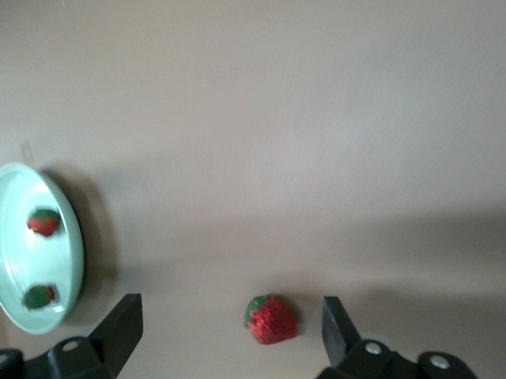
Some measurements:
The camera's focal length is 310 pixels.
- I need the distance between the fingertips and the pale mint-green plate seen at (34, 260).
A. 13.8 inches B. 28.4 inches
- A
- Looking at the image, how far left or right of the fingertips is the red strawberry seen at (269, 320)?
A. 0.9 inches right B. 0.9 inches left
- A
- How far forward, along the gripper's axis, is the red strawberry seen at (269, 320) from the tips of the jaws?
A. 2.0 inches B. 1.1 inches
- A
- Give the up/down error between the gripper's forward axis and the red strawberry seen at (269, 320), measured in the wrist camera view.
A. 1.6 inches down B. 1.6 inches up
- A
